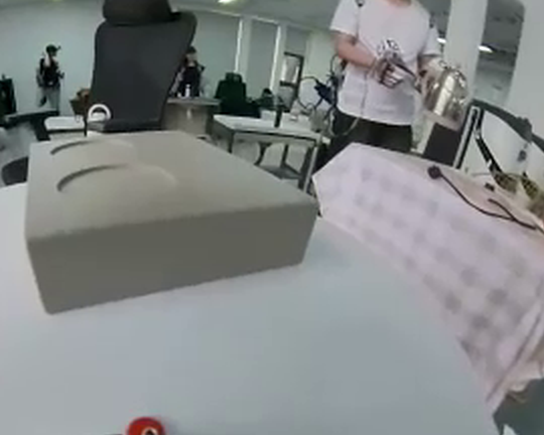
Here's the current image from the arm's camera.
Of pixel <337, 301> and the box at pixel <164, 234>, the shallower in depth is the box at pixel <164, 234>.
